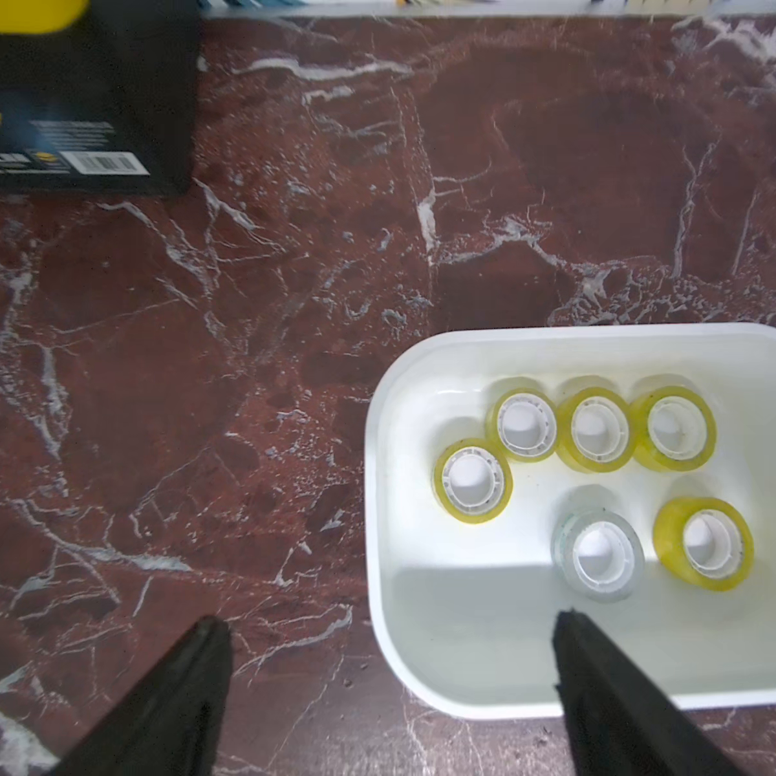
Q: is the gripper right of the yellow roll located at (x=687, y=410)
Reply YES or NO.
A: NO
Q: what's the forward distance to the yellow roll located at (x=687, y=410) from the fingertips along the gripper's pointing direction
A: 6.6 inches
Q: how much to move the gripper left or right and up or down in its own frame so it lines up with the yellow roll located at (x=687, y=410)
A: right by 7.1 inches, down by 1.8 inches
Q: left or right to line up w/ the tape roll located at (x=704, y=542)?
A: right
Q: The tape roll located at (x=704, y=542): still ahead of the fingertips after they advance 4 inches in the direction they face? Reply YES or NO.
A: YES
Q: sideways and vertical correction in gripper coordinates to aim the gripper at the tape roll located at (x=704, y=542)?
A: right by 7.6 inches, down by 4.5 inches
